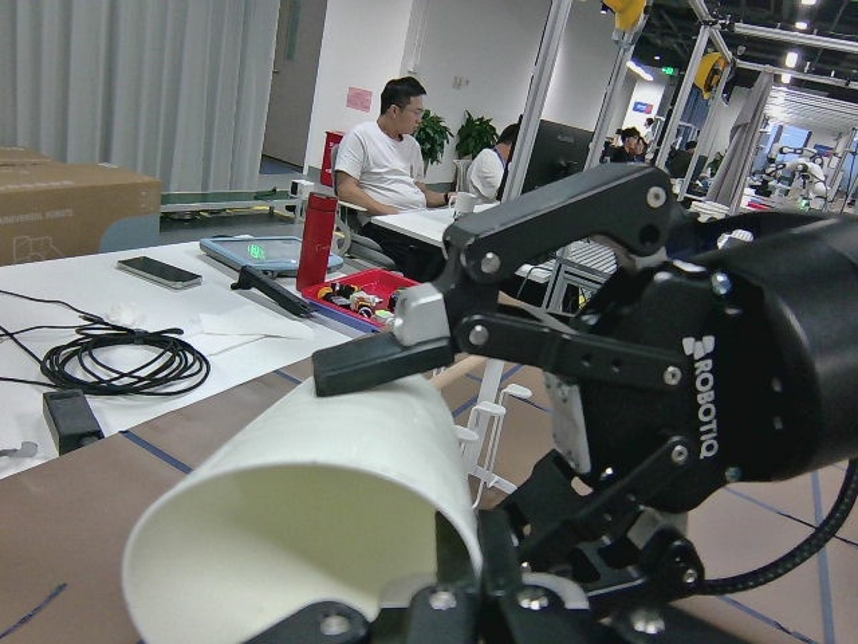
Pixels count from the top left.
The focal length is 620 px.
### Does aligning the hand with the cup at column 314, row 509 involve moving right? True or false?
False.

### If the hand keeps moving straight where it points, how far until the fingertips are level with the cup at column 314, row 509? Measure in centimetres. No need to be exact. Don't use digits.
Three centimetres.

